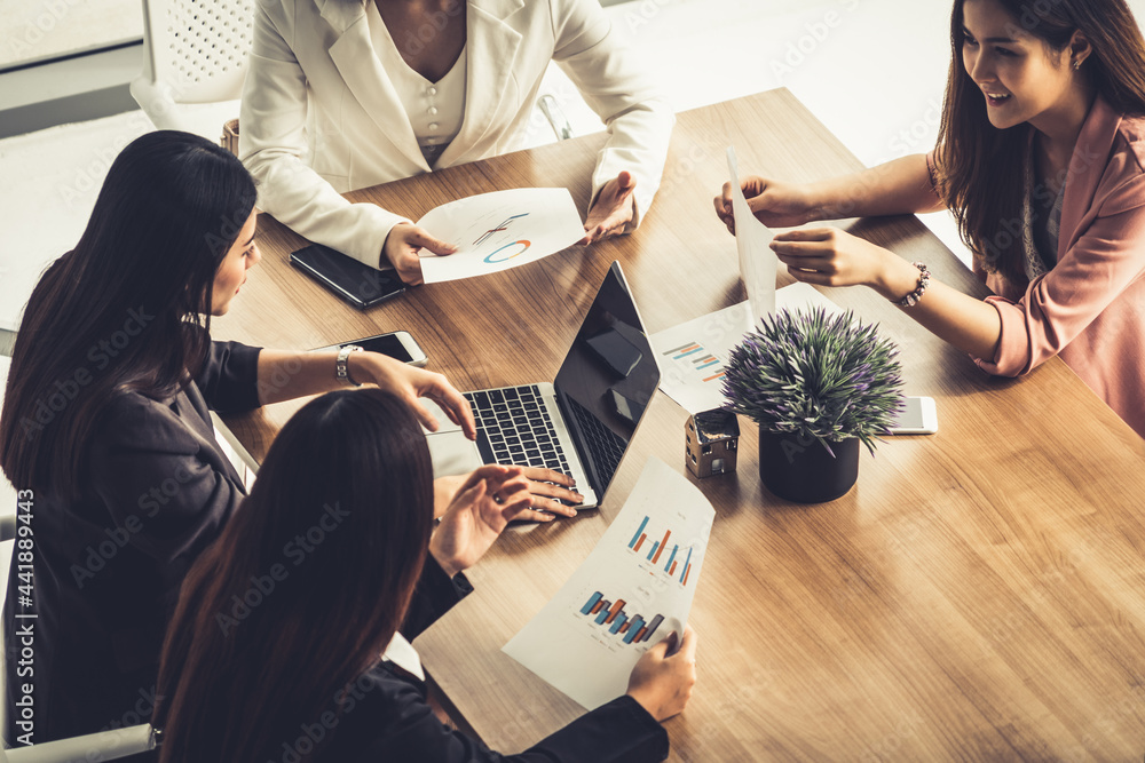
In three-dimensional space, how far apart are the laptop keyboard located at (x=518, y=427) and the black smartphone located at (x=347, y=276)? That's roughly 0.39 m.
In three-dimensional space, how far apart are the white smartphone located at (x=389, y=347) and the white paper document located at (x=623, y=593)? That's roughly 0.52 m.
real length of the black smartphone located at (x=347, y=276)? Approximately 0.15 m.
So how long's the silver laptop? I'd say 0.29 m.
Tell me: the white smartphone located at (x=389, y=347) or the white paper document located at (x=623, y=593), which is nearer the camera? The white paper document, it seems.
